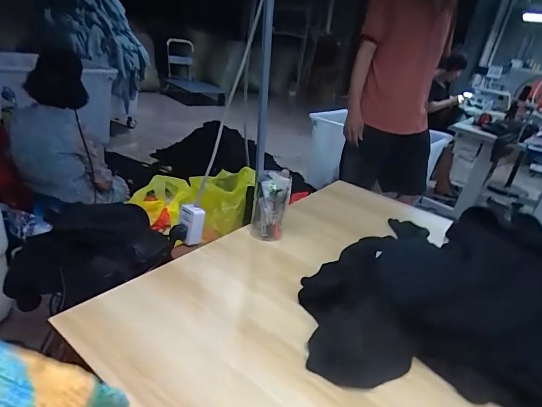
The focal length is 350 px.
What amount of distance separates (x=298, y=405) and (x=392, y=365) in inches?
6.41

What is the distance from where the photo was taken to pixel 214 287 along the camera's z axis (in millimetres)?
669

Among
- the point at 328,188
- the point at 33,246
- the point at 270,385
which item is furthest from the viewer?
the point at 328,188

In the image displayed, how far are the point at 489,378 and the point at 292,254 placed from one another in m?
0.42

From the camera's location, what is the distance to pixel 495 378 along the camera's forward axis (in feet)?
1.66

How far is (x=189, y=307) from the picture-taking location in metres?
0.61

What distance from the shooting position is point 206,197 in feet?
3.43

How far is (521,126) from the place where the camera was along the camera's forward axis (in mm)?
2335

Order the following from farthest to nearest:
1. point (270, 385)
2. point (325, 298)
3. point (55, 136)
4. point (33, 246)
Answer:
point (55, 136), point (33, 246), point (325, 298), point (270, 385)

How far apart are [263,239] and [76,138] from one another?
3.527 ft

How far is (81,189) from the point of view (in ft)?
5.20

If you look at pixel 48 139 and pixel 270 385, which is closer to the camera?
pixel 270 385

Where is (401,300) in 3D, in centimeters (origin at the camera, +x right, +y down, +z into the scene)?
(21.7, 16.1, 58.6)

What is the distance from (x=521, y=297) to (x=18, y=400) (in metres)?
0.64

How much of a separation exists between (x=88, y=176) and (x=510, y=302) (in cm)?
159.0

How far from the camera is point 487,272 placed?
1.876ft

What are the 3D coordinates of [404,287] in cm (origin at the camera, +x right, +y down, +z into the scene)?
(22.6, 14.2, 59.7)

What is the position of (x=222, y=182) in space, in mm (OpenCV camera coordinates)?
(-153, -65, 1113)

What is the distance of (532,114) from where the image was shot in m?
2.36

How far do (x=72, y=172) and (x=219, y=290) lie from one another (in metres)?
1.21

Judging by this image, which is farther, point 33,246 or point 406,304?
point 33,246

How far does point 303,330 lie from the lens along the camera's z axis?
591 mm

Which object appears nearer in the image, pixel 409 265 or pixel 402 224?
pixel 409 265
